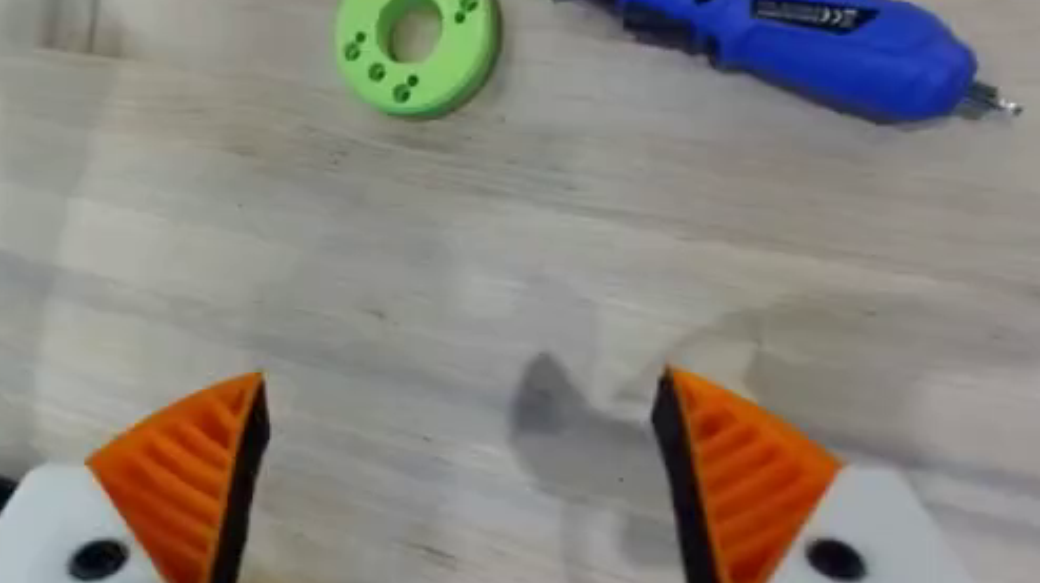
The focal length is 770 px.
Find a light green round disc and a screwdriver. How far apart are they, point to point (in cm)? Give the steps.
Light green round disc: pixel (411, 89), depth ≈ 41.9 cm
Screwdriver: pixel (843, 45), depth ≈ 33.0 cm
Gap in the image plane ≈ 19.0 cm
Depth gap = 41.9 - 33.0 = 8.9 cm
Total distance = sqrt(gap in the image plane^2 + depth gap^2) = sqrt(19.0^2 + 8.9^2) = 21.0 cm
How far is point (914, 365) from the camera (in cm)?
36.4
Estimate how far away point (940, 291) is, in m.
0.360
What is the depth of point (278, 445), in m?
0.466
